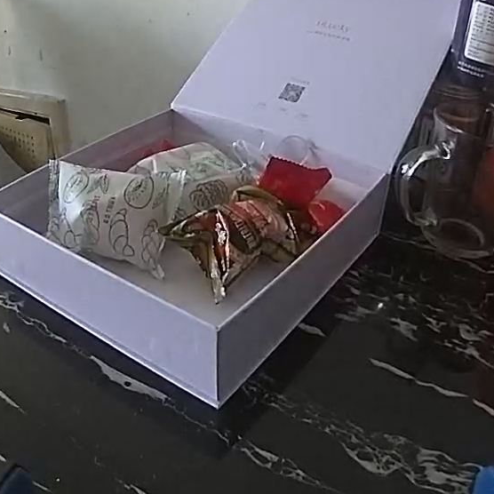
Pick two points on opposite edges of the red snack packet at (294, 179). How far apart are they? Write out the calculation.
True span: about 4.3 cm
Endpoints: (265, 165), (318, 192)
Span in the image = sqrt((318 - 265)^2 + (192 - 165)^2) = 59 px
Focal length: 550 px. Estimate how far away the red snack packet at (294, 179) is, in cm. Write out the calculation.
Depth = focal length * true span / span in the image = 550 * 4.3 / 59 = 40.1 cm
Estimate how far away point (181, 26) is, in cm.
72.6
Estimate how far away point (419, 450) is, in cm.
28.6
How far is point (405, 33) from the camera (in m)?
0.441
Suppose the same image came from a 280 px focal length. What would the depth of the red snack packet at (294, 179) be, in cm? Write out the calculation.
Depth = focal length * true span / span in the image = 280 * 4.3 / 59 = 20.4 cm
